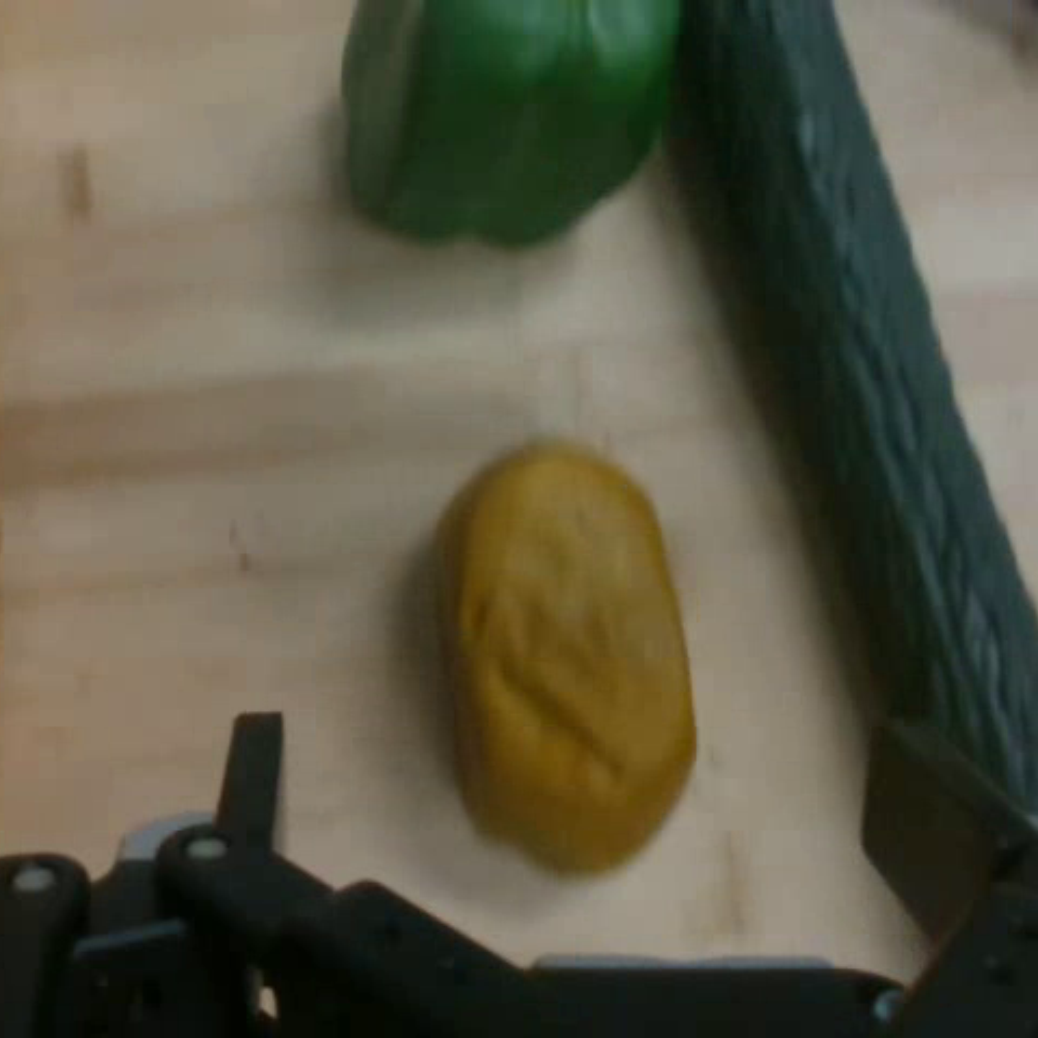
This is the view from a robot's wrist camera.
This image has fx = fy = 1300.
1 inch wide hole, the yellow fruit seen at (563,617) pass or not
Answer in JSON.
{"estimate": false}

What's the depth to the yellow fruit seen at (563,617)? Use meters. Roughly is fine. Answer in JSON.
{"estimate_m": 0.27}

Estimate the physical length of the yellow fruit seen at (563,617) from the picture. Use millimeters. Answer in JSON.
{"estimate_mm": 91}

